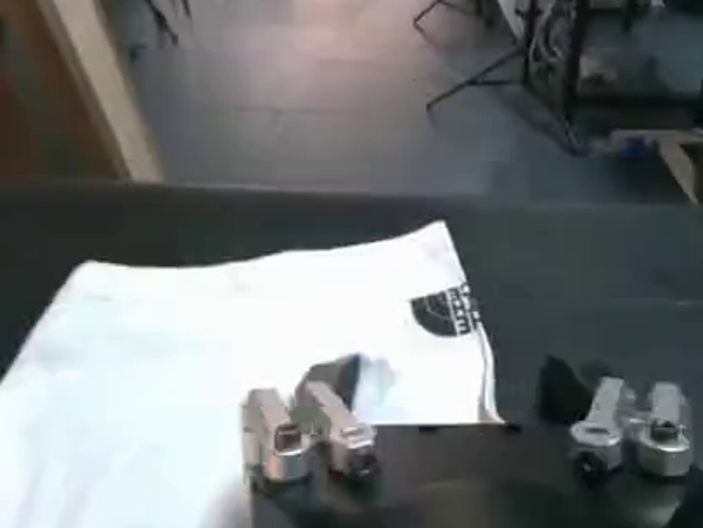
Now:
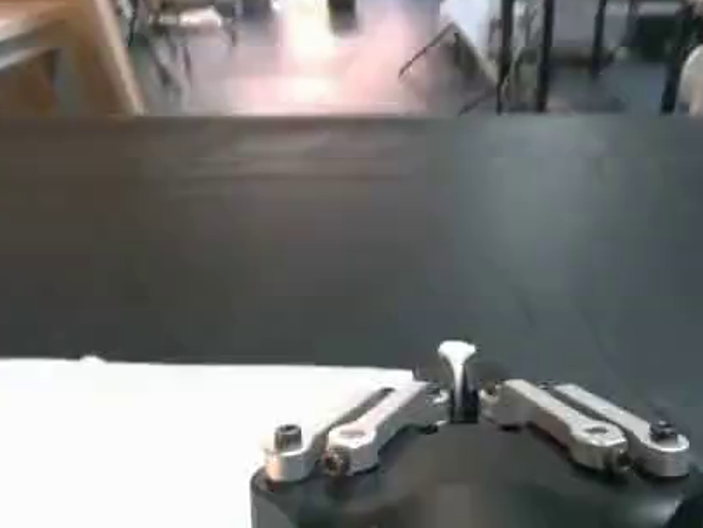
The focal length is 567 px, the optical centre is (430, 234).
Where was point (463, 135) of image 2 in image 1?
[543, 252]
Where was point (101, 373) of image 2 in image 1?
out of view
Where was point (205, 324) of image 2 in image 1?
out of view
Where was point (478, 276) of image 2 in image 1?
out of view
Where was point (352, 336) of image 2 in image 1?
out of view
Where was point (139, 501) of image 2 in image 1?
out of view
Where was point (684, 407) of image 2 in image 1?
out of view
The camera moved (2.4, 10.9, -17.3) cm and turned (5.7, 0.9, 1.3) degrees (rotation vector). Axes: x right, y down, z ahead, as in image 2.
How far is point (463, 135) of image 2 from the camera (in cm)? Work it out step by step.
In image 1: (543, 252)
Lens distortion: small
Corrected for the turn = (543, 252) rotated by (-5.7, -0.9, -1.3) degrees = (536, 306)
Shift in y = 306 - 135 = 171 px
Pixels from centre = 306 - 234 = 72 px
Depth = (focal length * move down - pixels from centre * move ahead) / shift = (567 * 10.9 - 72 * (-17.3)) / 171 = (6180.3 - (-1245.6)) / 171 = 7425.9 / 171 = 43.4 cm
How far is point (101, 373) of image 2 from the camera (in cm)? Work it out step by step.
In image 1: out of view, so can't triangulate
Depth by eye: about 23.5 cm
